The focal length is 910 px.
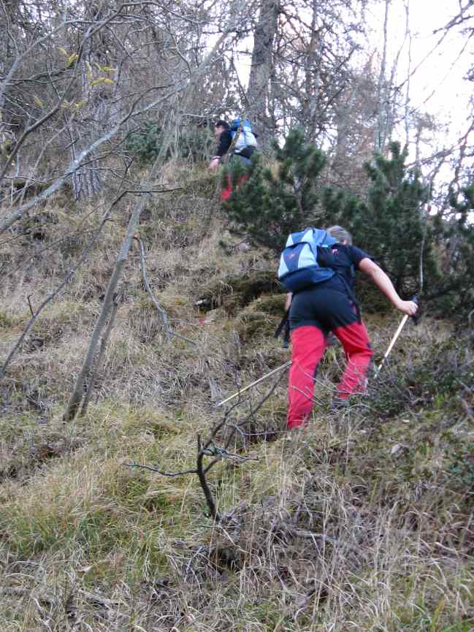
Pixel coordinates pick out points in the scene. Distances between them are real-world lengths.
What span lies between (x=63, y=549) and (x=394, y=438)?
193cm

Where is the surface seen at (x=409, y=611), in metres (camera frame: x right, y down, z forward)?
(0.70, 1.20, 3.61)

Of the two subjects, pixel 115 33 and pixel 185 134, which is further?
pixel 185 134

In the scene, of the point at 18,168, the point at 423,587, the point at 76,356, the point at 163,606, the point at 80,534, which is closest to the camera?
the point at 423,587

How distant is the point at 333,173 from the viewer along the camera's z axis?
1178 cm

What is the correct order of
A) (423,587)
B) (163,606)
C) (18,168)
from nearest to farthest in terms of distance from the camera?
1. (423,587)
2. (163,606)
3. (18,168)

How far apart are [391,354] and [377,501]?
2.24 metres

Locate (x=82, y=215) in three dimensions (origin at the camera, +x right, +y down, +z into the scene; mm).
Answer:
(-1995, -1302, 12032)

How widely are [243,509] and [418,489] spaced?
0.99 metres

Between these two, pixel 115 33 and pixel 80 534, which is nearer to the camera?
pixel 80 534

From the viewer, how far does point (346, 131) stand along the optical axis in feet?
47.9

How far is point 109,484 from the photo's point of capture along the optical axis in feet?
18.2

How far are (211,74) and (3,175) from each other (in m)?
5.66

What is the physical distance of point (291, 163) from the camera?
8469mm

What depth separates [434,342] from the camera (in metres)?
6.20

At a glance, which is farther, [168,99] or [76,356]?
[76,356]

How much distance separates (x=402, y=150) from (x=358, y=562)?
201 inches

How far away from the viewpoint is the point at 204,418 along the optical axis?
636cm

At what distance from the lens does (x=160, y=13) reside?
702 cm

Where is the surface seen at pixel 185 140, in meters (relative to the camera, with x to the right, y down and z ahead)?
(-0.70, -2.44, 12.84)

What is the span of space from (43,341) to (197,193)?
3.95 metres

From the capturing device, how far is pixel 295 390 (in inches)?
228

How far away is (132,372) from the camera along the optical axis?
747 centimetres
